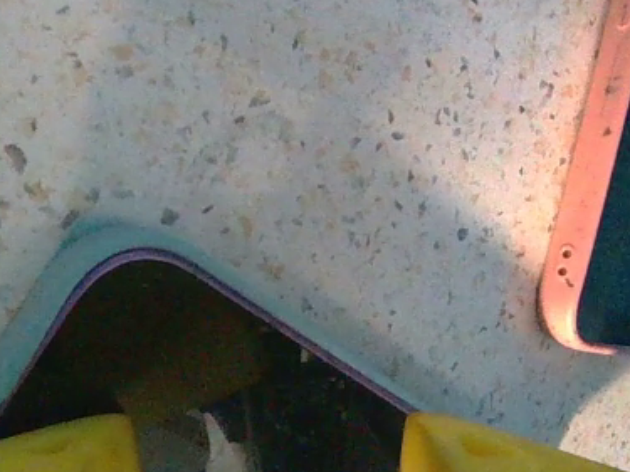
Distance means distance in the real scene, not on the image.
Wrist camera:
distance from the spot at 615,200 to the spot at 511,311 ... 0.039 m
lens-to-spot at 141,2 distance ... 0.093 m
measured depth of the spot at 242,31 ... 0.105 m
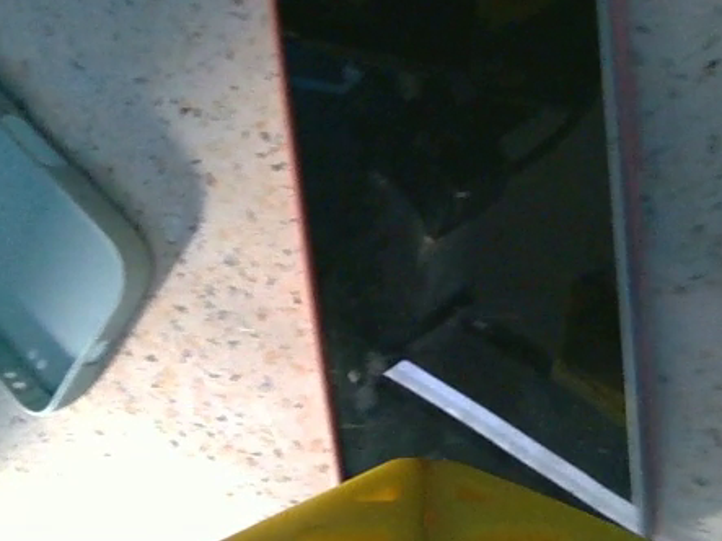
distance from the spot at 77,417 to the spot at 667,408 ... 0.179 m
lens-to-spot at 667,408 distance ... 0.129 m
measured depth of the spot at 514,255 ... 0.131 m
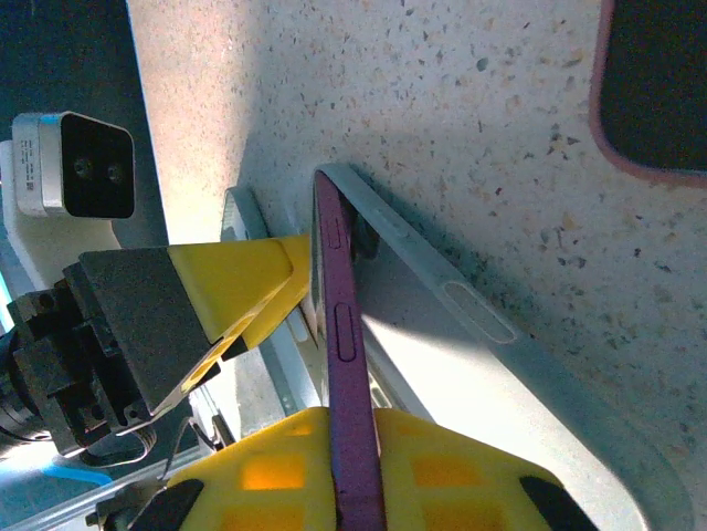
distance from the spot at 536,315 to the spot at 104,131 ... 0.188 m
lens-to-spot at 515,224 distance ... 0.109 m
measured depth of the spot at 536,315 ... 0.110 m
